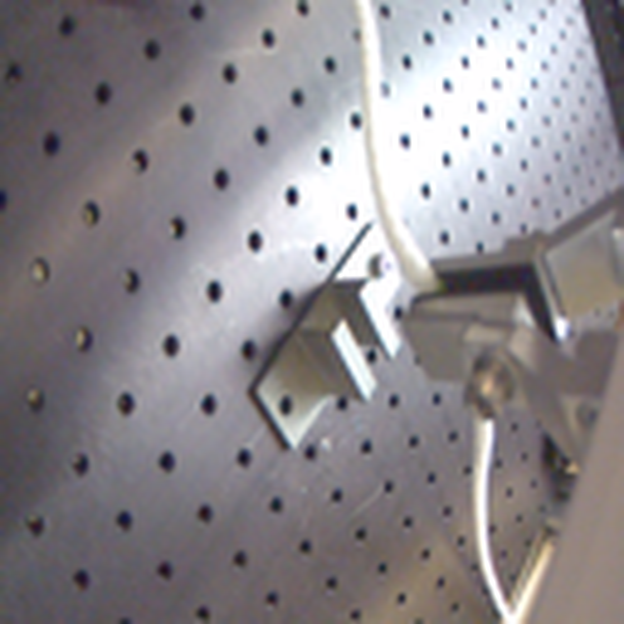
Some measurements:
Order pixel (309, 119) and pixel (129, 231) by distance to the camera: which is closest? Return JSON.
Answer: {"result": "pixel (129, 231)"}
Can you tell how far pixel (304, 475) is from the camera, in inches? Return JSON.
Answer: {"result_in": 9.1}
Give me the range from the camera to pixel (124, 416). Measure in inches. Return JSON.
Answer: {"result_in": 7.2}
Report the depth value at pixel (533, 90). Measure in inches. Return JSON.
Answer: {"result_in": 13.7}
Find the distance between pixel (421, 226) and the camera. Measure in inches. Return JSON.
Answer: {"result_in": 10.8}
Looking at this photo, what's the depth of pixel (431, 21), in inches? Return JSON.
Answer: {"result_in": 10.9}
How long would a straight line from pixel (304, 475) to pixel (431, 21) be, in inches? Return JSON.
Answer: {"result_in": 8.0}
